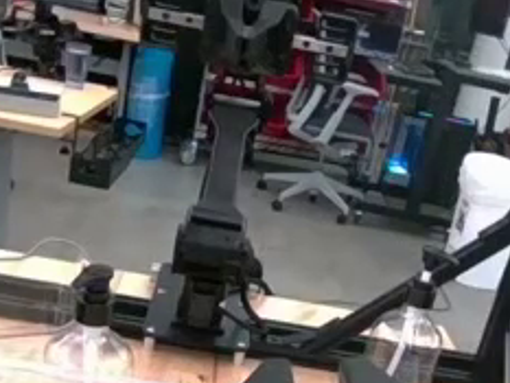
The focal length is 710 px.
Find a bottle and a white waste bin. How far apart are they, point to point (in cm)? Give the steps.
Bottle: at (408, 340), depth ≈ 74.4 cm
White waste bin: at (495, 178), depth ≈ 346.3 cm
Difference in the image plane ≈ 115.0 cm
Depth difference = 346.3 - 74.4 = 271.9 cm
Distance = √(difference in the image plane² + depth difference²) = √(115.0² + 271.9²) = 295.2 cm
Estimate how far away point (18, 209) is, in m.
3.367
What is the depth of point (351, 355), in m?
0.859
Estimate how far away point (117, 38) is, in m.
3.840
